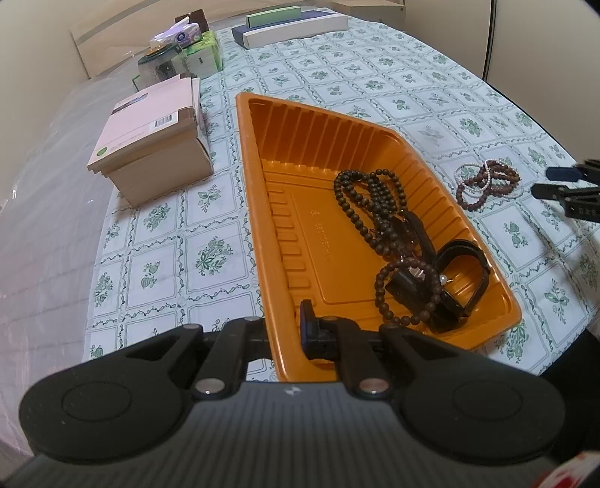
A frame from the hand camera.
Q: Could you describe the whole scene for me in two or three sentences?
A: A table covered with a white cloth printed with green flowers holds an orange plastic tray containing dark beaded strands and black strap-like items. More beaded jewelry lies on the cloth to the right, while a pink-topped cardboard box and several other packages sit toward the left and back. A dark gripper fills the bottom of the view, and part of another gripper shows at the right edge.
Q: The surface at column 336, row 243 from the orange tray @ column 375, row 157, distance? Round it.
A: About 14 cm.
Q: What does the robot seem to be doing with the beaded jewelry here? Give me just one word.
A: Sorting
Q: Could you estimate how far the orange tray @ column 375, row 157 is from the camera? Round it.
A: About 32 cm.
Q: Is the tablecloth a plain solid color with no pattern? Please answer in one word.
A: No
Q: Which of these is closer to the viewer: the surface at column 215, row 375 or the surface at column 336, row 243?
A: The surface at column 215, row 375.
